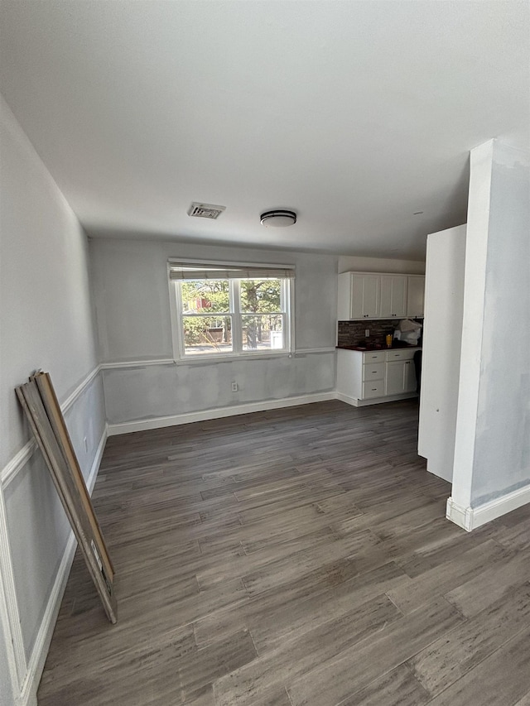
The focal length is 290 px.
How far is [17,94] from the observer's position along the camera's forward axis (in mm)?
1194

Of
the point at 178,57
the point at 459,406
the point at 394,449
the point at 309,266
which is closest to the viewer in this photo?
the point at 178,57

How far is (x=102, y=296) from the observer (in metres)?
3.51

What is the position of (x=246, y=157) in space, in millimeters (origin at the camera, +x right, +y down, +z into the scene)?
(-111, -1164, 1725)

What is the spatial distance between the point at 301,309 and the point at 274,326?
516 millimetres

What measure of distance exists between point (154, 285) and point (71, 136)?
7.47 ft

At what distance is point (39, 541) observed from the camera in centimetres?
134

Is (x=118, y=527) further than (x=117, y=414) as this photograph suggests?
No

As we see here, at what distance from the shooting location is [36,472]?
1.39 m

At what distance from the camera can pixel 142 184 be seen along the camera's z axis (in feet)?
6.68

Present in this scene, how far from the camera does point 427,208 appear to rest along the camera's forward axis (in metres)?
2.65

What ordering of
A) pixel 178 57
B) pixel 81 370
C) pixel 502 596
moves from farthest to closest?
pixel 81 370 → pixel 502 596 → pixel 178 57

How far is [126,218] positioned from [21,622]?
2871 mm

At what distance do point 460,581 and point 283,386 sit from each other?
3.17 meters

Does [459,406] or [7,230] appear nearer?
[7,230]

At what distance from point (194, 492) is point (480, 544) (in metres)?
2.07

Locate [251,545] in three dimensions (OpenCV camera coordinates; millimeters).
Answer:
(-88, 1247, 1871)

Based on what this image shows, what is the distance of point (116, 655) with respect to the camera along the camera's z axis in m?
1.27

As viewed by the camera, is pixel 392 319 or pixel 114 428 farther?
pixel 392 319

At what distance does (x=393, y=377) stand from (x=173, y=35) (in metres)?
4.61

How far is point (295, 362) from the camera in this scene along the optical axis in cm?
462

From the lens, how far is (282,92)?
3.98 ft

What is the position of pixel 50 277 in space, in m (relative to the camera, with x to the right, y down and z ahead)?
(-1.34, -0.47, 1.81)
